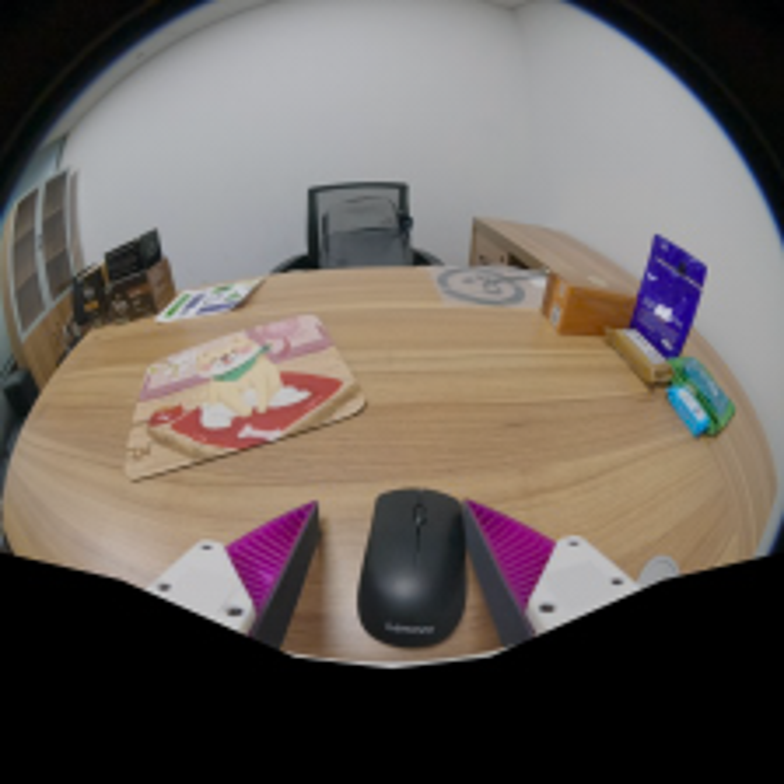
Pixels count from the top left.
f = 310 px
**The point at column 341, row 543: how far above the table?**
The point at column 341, row 543 is 0 millimeters above the table.

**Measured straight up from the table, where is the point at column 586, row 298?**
Relative to the table, the height of the point at column 586, row 298 is 60 millimeters.

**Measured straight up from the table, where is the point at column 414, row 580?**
Relative to the table, the height of the point at column 414, row 580 is 49 millimeters.

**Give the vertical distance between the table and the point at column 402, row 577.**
The point at column 402, row 577 is 48 millimeters above the table.

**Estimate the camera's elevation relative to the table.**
The camera is 198 millimeters above the table.

